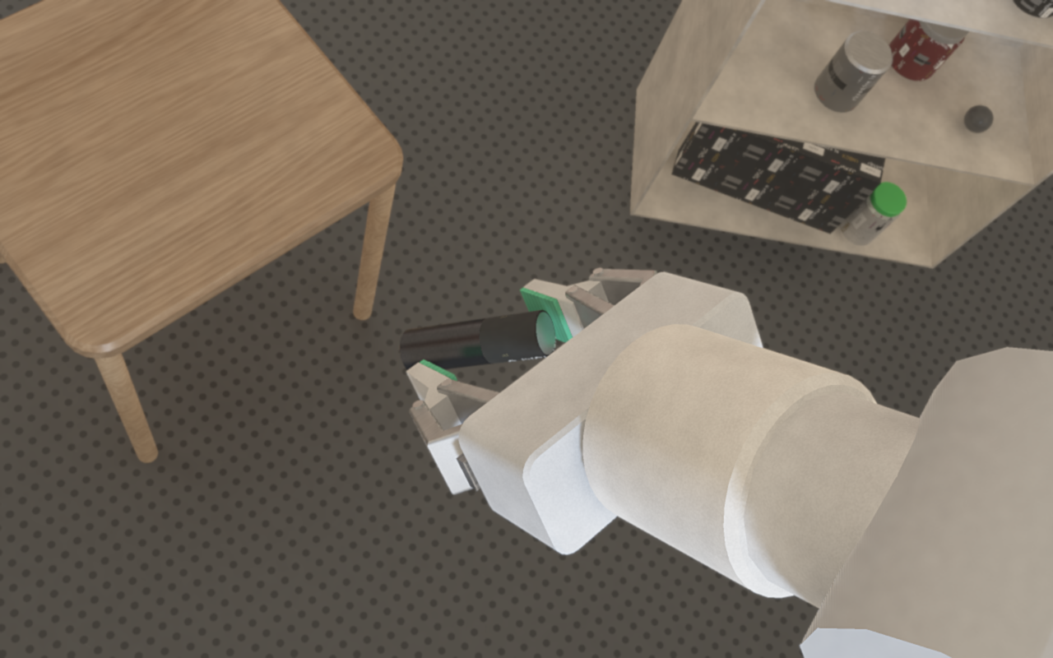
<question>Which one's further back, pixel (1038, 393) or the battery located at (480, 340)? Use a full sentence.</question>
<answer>Of pixel (1038, 393) and the battery located at (480, 340), the one sitting further away is the battery located at (480, 340).</answer>
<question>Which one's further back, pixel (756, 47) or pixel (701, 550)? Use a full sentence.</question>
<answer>Of pixel (756, 47) and pixel (701, 550), the one sitting further away is pixel (756, 47).</answer>
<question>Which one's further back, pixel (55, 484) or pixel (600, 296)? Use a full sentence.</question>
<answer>Of pixel (55, 484) and pixel (600, 296), the one sitting further away is pixel (55, 484).</answer>
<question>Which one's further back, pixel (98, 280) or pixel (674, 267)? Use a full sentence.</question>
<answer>Of pixel (98, 280) and pixel (674, 267), the one sitting further away is pixel (674, 267).</answer>
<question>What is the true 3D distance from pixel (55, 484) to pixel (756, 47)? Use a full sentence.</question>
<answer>Measured point to point, pixel (55, 484) and pixel (756, 47) are 120.5 centimetres apart.</answer>
